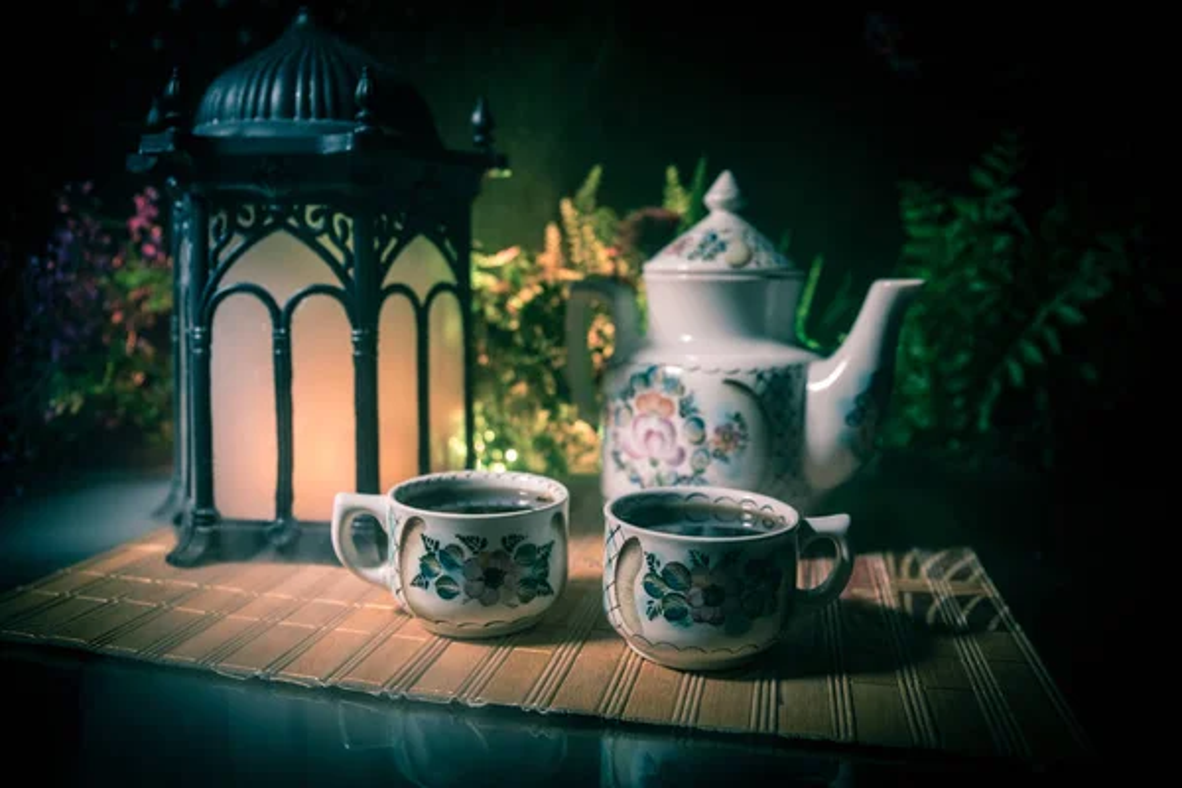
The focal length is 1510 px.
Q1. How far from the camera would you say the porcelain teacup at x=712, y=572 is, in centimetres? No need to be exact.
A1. Approximately 62 centimeters

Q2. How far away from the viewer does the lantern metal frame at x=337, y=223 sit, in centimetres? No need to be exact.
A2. Approximately 75 centimeters

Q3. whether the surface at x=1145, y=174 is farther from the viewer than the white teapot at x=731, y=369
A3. Yes

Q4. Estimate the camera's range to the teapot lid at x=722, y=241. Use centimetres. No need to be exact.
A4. Approximately 79 centimeters

